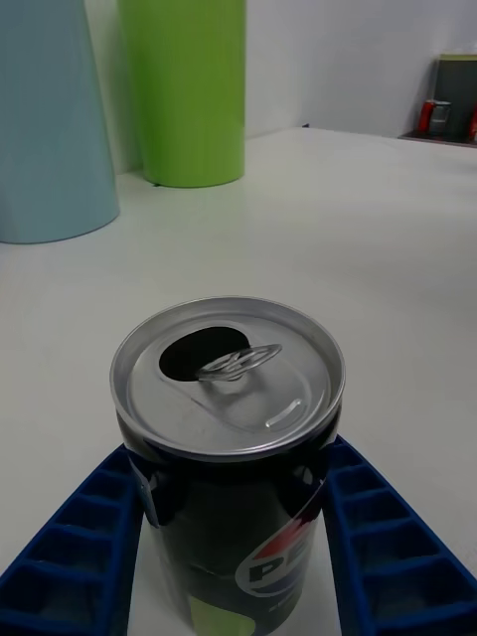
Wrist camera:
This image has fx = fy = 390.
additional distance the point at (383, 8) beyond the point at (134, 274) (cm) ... 63
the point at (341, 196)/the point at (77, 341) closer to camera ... point at (77, 341)
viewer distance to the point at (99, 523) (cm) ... 10
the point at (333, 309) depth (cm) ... 29
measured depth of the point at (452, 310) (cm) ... 28
